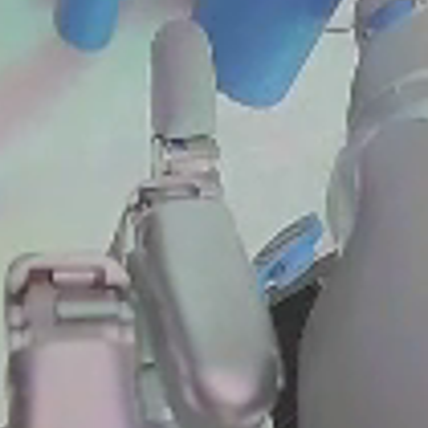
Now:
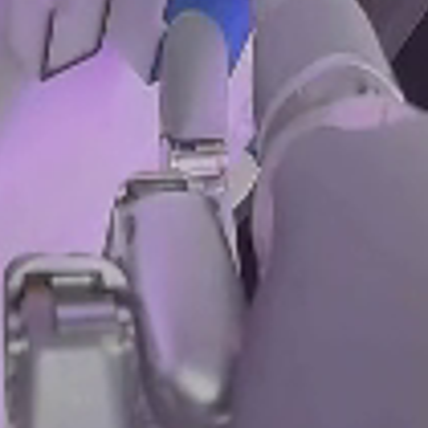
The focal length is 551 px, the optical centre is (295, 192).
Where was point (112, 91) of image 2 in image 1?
[325, 76]
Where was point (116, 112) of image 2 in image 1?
[320, 94]
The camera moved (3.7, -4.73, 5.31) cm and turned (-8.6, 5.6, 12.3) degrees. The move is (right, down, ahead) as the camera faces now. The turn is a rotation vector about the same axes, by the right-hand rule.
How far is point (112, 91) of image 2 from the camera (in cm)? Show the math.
Same point in image 1: (325, 76)
Lens distortion: too large to triangulate
Depth ≈ 16.9 cm
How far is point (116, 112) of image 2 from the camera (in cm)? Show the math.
Same point in image 1: (320, 94)
Lens distortion: too large to triangulate
Depth ≈ 17.9 cm
